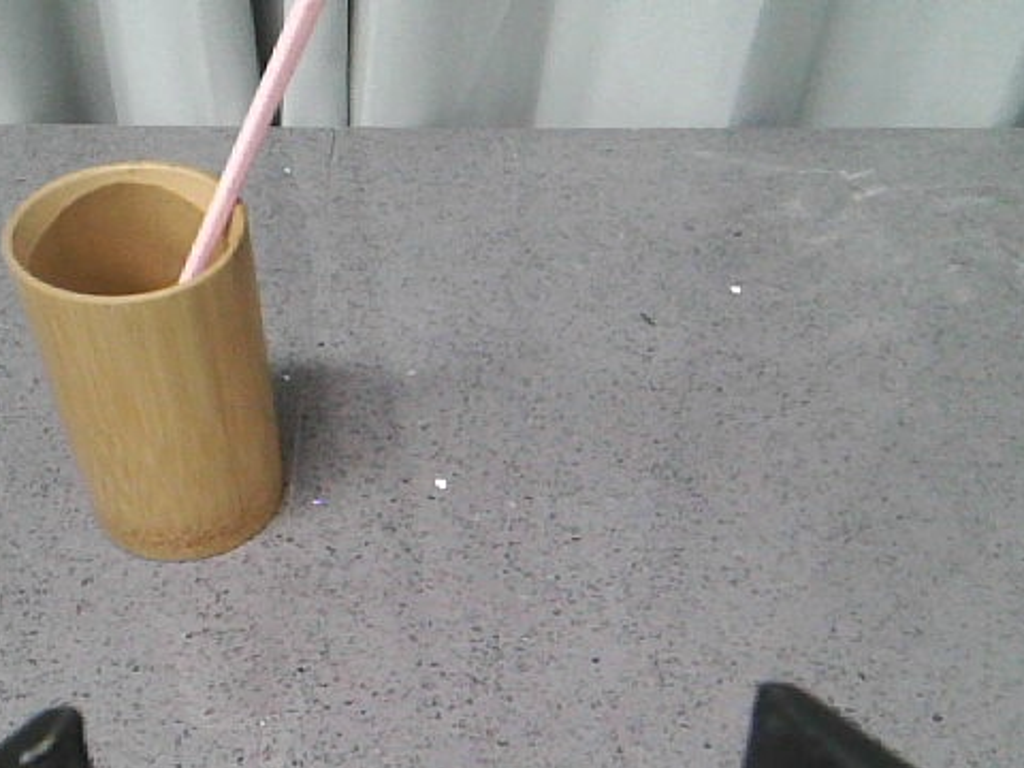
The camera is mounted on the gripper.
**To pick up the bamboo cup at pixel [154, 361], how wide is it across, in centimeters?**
Best guess: 7.3 cm.

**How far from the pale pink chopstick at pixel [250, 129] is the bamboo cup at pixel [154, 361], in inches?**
They're about 3.2 in apart.

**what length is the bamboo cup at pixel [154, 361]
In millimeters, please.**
around 144 mm

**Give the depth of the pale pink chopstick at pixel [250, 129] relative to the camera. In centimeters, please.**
Around 34.1 cm.

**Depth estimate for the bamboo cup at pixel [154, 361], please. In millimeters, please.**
The camera is 332 mm from the bamboo cup at pixel [154, 361].

